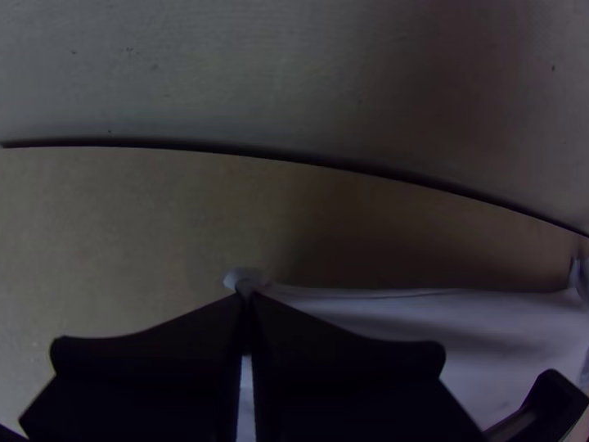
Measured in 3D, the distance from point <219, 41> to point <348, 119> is nine centimetres.
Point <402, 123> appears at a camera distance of seventeen centimetres.
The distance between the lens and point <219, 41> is eleven centimetres.
